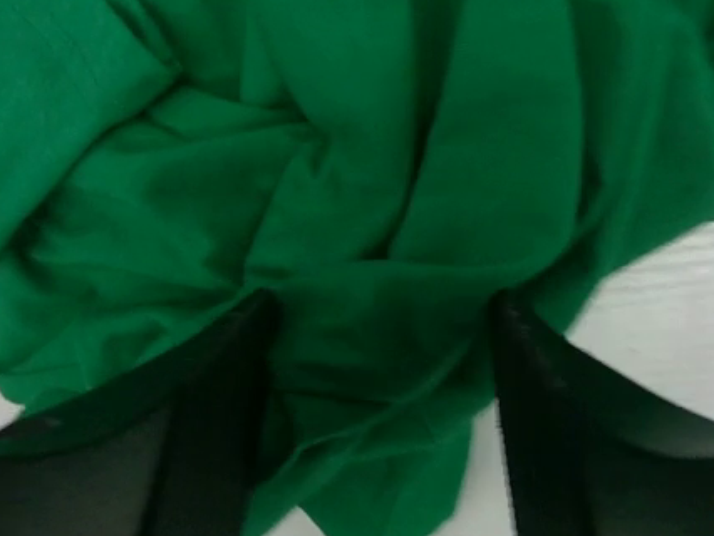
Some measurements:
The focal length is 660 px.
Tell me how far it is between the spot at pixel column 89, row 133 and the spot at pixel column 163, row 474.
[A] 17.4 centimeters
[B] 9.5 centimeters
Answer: [B] 9.5 centimeters
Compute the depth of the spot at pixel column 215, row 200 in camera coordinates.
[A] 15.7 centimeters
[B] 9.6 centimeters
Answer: [A] 15.7 centimeters
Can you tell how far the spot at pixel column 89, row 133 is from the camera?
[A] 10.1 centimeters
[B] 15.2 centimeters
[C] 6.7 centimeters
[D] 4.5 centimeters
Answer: [B] 15.2 centimeters
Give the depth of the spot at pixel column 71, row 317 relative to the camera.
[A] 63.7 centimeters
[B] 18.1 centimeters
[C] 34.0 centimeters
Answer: [B] 18.1 centimeters
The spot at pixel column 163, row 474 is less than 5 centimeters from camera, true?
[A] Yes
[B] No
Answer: [B] No
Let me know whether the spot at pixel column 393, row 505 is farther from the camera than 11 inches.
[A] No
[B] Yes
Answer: [A] No
